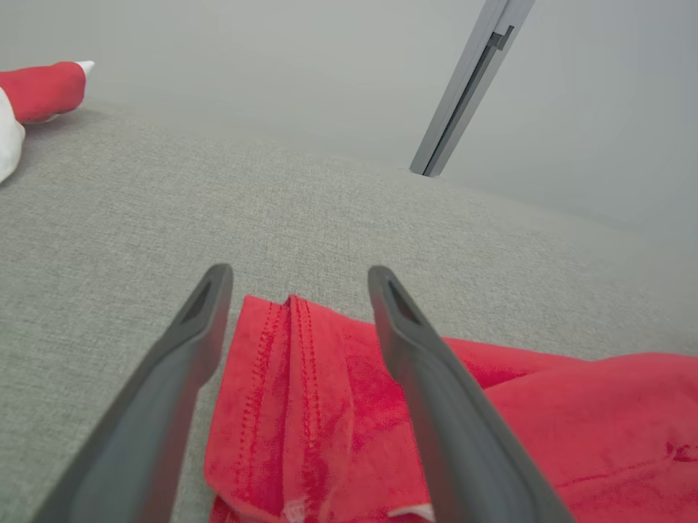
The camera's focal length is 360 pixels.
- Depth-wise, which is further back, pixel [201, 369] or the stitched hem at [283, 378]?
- The stitched hem at [283, 378]
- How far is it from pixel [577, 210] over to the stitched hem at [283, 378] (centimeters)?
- 79.1 cm
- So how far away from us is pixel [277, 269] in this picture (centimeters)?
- 20.7 cm
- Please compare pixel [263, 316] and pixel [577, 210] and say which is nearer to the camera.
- Pixel [263, 316]
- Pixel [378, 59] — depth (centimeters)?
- 56.6 cm
